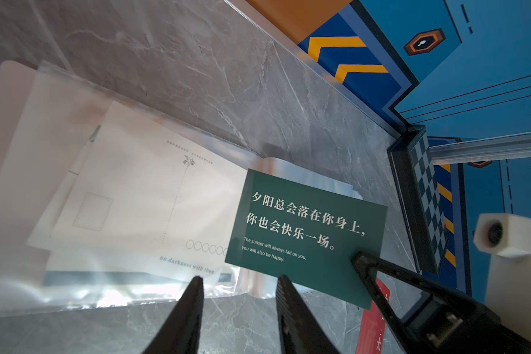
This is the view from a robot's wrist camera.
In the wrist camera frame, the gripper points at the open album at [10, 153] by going up.
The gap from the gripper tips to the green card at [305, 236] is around 124 mm.
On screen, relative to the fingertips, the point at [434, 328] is lower.
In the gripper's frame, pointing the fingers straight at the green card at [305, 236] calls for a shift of 64 mm right and 55 mm down.
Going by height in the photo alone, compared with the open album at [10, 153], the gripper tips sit lower.
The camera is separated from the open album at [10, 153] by 128 mm.
